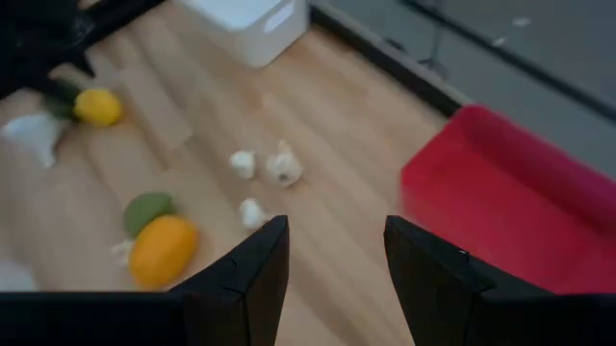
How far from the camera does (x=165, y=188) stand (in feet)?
1.319

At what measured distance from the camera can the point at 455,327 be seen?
0.064 meters

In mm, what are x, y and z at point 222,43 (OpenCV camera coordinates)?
(-136, -202, 478)

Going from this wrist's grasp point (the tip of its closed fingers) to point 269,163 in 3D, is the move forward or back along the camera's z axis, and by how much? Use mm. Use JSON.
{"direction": "forward", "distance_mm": 246}

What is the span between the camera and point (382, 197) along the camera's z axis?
358mm

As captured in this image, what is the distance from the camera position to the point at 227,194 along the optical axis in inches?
15.22

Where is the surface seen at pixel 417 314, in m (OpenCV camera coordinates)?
(0.028, 0.037, 0.082)

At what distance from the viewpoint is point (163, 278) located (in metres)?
0.314

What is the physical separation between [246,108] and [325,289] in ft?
0.876

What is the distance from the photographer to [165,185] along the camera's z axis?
405mm

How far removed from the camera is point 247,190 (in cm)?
38.5

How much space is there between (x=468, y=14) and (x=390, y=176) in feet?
4.194

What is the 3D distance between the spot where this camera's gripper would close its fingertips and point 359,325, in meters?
0.236

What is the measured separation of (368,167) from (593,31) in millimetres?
1351

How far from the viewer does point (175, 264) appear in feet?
1.054

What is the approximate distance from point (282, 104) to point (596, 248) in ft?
1.261

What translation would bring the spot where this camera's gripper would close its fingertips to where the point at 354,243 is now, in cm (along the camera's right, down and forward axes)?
(3.6, 5.6, 23.0)

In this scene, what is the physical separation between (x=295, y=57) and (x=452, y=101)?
0.234m

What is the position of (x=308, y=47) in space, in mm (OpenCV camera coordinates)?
(-4, -196, 479)

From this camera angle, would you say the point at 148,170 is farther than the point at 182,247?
Yes

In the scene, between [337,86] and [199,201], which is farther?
[337,86]

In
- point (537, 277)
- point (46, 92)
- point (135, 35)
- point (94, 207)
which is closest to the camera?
point (537, 277)

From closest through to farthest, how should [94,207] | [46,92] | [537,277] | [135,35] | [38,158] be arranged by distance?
[537,277], [46,92], [94,207], [38,158], [135,35]

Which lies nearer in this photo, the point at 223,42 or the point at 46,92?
the point at 46,92

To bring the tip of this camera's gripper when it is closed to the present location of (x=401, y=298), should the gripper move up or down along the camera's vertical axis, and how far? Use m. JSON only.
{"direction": "down", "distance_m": 0.018}

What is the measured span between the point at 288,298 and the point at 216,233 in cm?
11.4

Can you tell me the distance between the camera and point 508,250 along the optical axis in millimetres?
313
